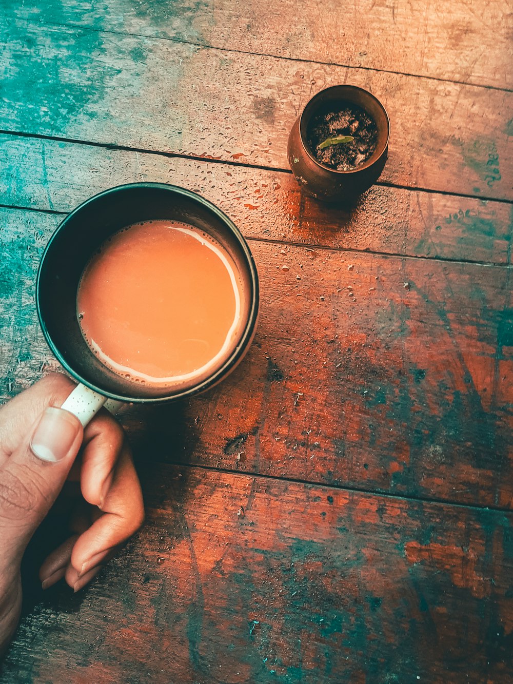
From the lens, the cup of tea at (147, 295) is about 24 cm away.
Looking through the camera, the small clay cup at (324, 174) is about 24 cm away.
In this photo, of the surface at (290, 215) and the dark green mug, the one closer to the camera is the dark green mug.
